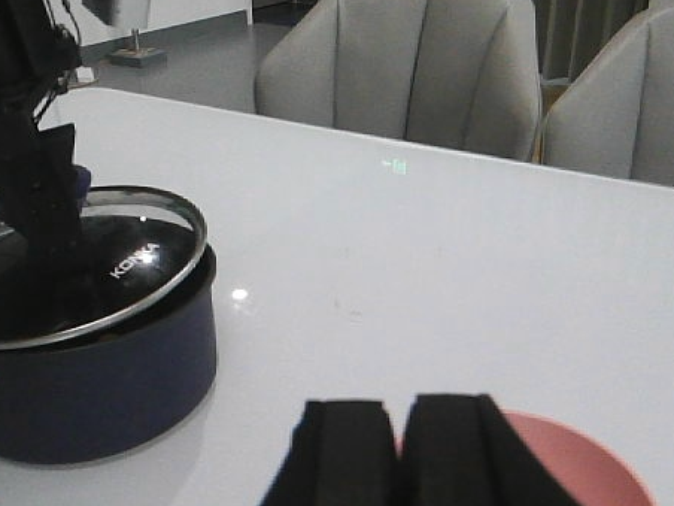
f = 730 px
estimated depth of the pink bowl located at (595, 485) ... 14.2 inches.
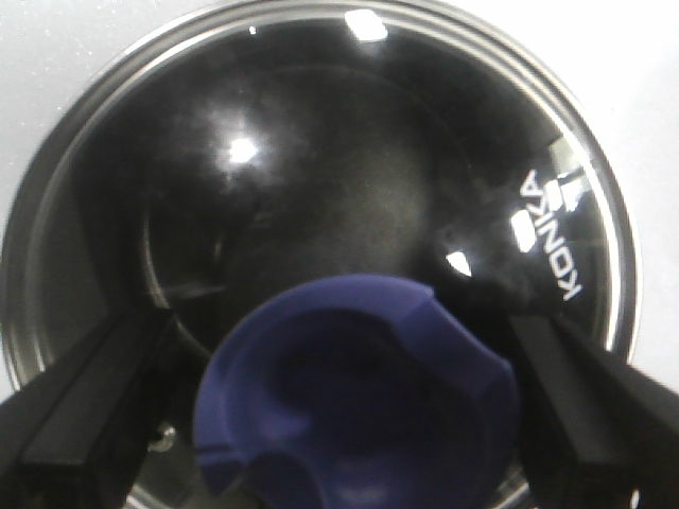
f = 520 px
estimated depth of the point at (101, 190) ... 6.5 inches.
